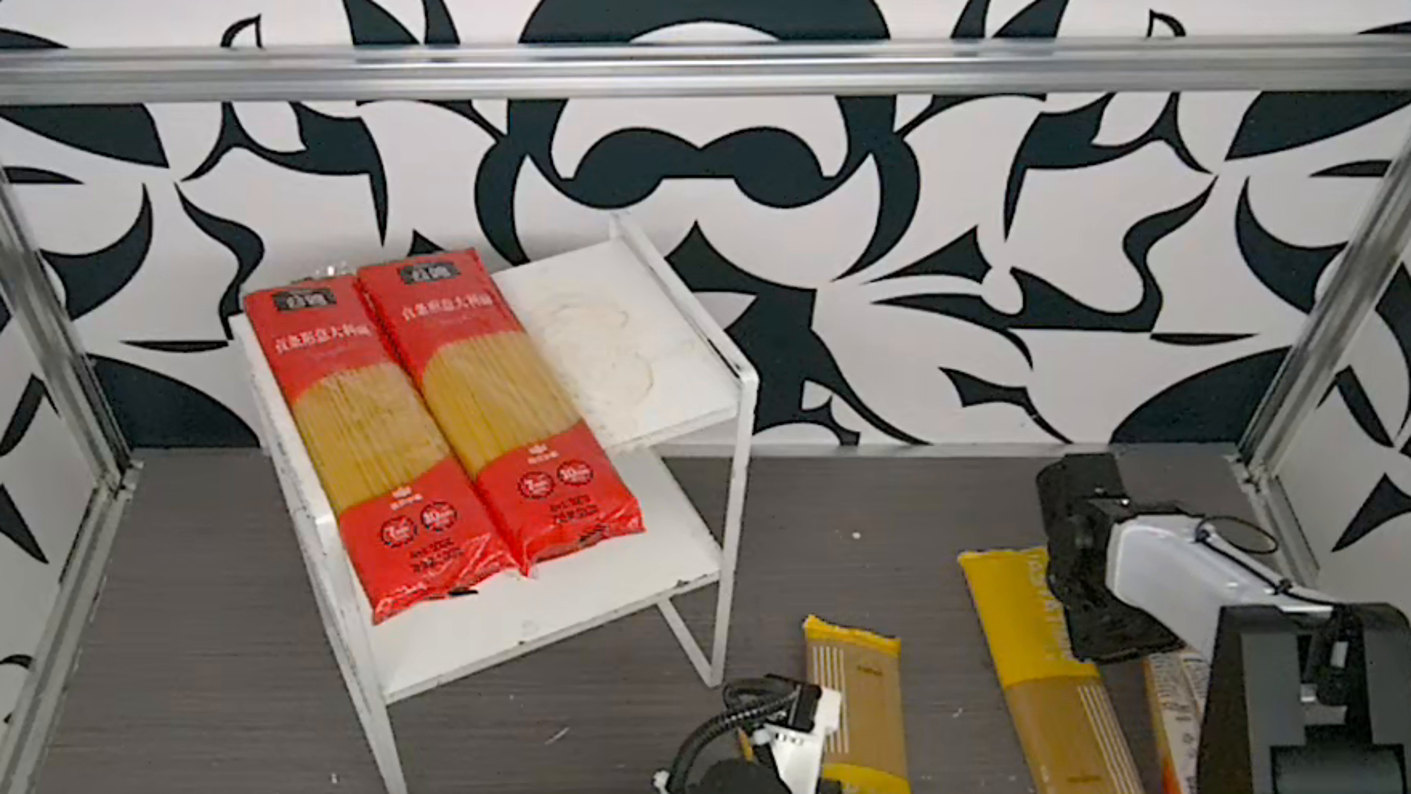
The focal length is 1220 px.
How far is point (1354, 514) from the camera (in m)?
1.147
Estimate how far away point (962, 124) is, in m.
1.027
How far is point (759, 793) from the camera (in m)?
0.670
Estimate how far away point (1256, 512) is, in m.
1.242
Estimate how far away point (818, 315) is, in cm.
117.2
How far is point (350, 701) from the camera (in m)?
0.914
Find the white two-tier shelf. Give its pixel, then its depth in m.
(666, 384), 0.816 m
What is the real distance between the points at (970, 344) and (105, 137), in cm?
79.9
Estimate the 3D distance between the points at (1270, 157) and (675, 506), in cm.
60.5
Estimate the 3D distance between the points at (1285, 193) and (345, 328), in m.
0.820
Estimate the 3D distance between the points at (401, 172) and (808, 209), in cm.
35.8
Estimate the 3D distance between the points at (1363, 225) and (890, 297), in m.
0.414
